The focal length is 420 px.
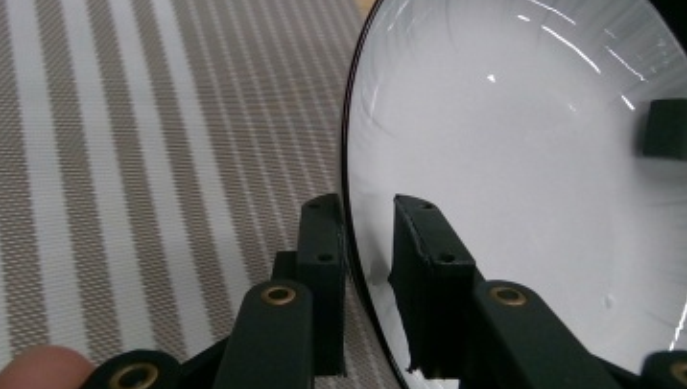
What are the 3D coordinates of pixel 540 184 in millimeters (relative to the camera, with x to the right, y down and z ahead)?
(74, -4, 158)

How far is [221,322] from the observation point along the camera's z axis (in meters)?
0.177

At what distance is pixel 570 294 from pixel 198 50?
0.720 feet

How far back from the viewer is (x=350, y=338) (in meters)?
0.206

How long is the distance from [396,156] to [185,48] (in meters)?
0.168

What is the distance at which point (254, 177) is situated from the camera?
0.218 metres

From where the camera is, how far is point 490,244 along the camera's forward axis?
5.41 inches

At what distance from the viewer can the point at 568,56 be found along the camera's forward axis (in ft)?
0.553

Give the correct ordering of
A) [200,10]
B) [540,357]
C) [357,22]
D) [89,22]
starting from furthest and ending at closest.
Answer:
[357,22] > [200,10] > [89,22] > [540,357]

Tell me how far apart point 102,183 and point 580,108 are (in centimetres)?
20.3

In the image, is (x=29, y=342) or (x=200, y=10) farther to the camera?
(x=200, y=10)

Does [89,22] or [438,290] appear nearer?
[438,290]

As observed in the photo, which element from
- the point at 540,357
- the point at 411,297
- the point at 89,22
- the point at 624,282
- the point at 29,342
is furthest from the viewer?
the point at 89,22

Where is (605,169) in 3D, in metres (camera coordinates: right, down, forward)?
(0.106, -0.010, 0.172)

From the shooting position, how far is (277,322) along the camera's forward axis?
61 mm

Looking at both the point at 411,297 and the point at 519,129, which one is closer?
the point at 411,297

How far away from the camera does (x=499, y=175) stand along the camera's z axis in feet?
0.489

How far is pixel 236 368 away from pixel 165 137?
174 millimetres

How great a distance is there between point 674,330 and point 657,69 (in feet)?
0.338

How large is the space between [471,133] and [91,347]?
0.519 ft

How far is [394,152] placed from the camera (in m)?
0.121

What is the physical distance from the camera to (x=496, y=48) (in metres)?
0.152

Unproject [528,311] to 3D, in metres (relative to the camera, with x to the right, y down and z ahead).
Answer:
(0.029, 0.018, 0.065)
